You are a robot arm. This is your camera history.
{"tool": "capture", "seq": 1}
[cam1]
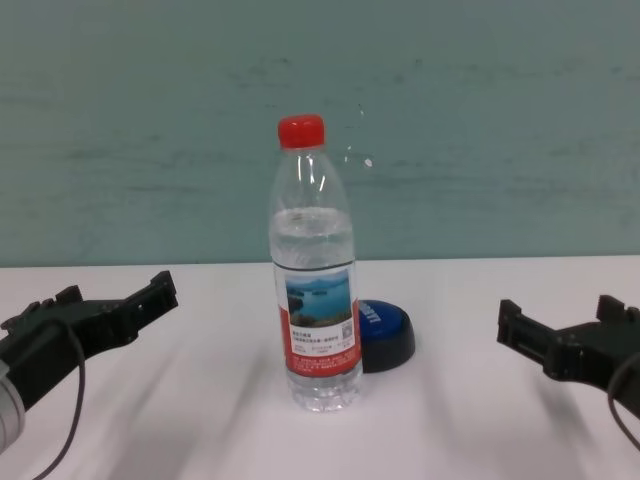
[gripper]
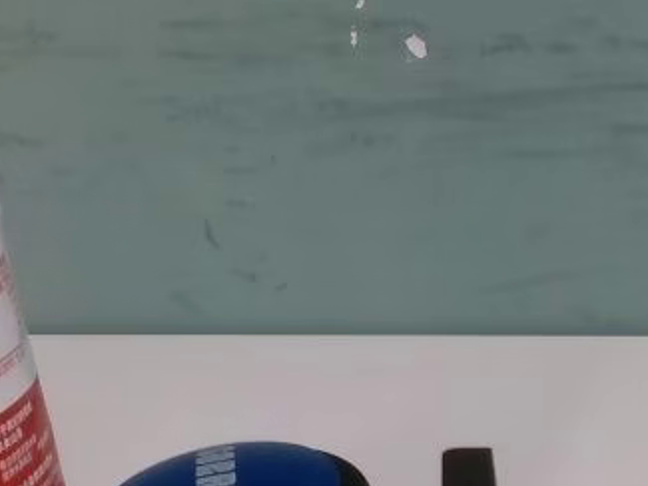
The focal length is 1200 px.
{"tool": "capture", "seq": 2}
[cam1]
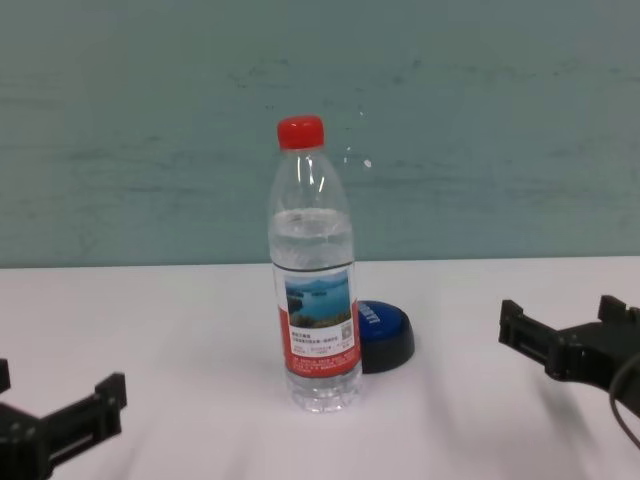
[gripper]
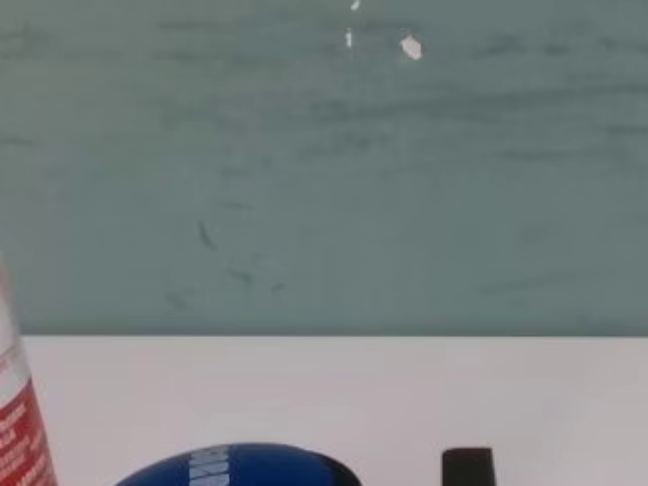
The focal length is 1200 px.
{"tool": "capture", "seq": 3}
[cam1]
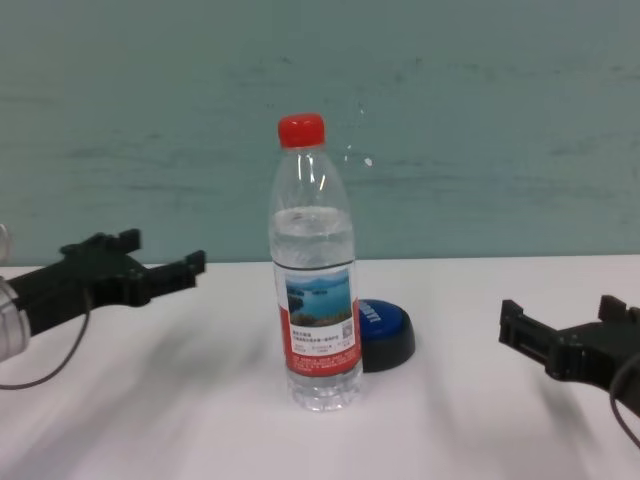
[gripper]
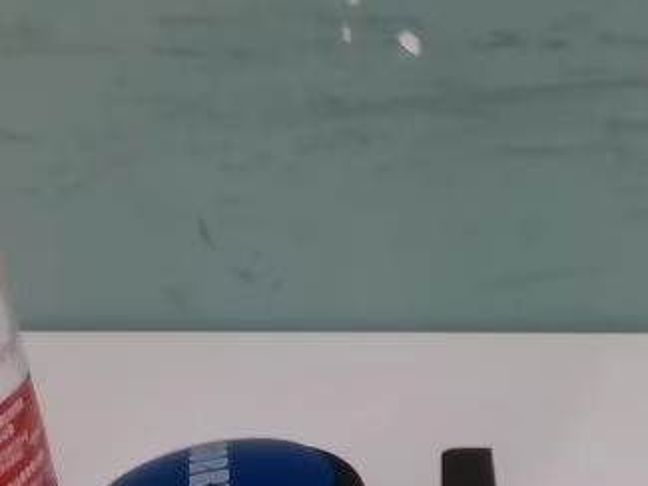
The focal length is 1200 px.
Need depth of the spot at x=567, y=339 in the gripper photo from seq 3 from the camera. about 49.2 cm
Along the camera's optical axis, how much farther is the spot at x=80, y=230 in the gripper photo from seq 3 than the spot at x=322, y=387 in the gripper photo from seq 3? about 9.6 cm
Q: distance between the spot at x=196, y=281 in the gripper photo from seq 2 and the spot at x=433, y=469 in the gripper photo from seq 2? about 19.5 cm
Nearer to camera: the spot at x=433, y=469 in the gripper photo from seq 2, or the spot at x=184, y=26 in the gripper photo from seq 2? the spot at x=433, y=469 in the gripper photo from seq 2
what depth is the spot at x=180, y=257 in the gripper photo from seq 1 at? about 56.0 cm
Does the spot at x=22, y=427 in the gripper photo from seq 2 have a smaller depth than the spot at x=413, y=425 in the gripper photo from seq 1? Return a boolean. true
